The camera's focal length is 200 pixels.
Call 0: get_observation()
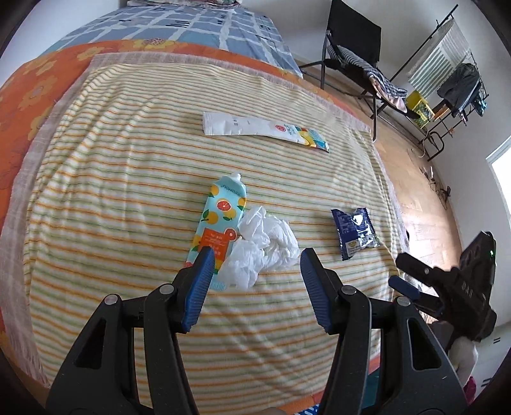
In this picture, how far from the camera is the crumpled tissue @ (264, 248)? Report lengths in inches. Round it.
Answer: 6 inches.
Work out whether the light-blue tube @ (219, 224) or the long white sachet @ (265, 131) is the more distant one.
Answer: The long white sachet.
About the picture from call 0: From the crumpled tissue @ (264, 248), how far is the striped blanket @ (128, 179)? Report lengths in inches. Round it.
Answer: 5 inches.
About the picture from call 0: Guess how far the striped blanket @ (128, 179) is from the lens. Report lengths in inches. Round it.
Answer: 6 inches.
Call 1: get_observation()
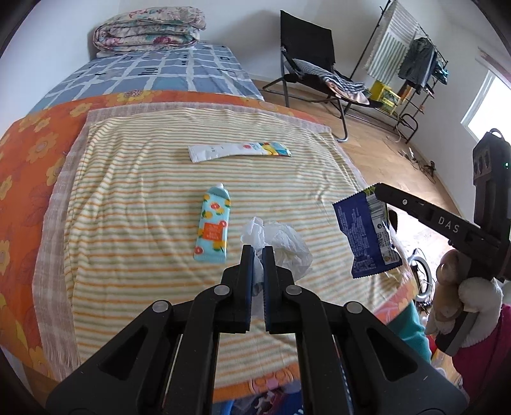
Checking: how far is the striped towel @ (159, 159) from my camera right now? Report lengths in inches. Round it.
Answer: 10 inches.
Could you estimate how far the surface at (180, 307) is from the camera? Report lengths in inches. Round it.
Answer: 3 inches.
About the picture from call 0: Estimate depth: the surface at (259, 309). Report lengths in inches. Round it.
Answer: 6 inches.
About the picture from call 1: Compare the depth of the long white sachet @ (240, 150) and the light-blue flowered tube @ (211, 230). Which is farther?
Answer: The long white sachet.
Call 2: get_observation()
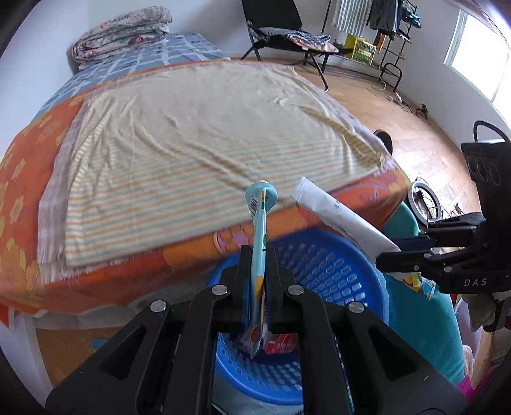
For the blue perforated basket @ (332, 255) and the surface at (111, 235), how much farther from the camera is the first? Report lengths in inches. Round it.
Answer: 4 inches.
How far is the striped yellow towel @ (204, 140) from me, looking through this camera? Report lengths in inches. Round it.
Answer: 9 inches.
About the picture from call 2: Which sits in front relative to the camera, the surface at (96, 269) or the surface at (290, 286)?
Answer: The surface at (290, 286).
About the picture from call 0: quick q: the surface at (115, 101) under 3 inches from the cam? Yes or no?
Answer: No.
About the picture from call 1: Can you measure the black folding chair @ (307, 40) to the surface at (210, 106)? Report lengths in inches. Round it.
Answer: 49 inches.
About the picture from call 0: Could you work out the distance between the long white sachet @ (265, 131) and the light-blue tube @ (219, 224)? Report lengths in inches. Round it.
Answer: 5 inches.
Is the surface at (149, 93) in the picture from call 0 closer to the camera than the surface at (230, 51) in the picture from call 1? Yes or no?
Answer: Yes.
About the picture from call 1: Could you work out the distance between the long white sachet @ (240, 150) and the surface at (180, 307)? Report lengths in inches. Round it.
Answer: 10 inches.
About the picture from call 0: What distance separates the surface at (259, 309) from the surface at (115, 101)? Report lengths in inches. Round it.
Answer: 10 inches.
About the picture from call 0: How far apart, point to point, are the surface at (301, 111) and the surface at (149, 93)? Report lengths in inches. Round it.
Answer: 9 inches.
